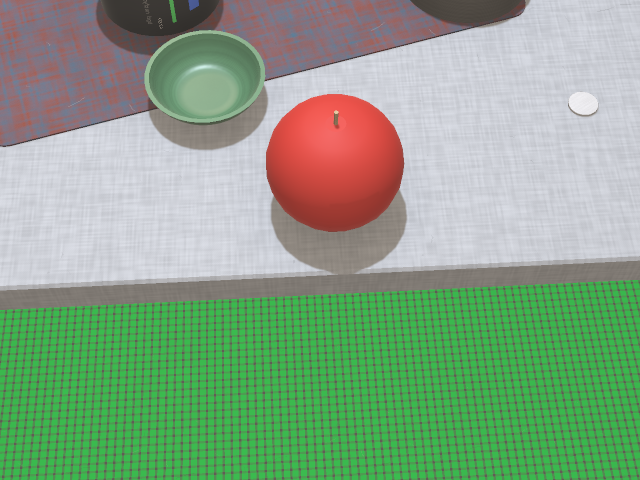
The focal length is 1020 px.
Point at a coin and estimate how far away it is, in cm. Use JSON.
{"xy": [583, 104], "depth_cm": 68.7}
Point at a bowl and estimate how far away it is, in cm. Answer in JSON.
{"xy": [204, 77], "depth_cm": 69.4}
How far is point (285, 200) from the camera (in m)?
0.60
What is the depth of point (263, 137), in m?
0.67
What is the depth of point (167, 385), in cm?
138.8
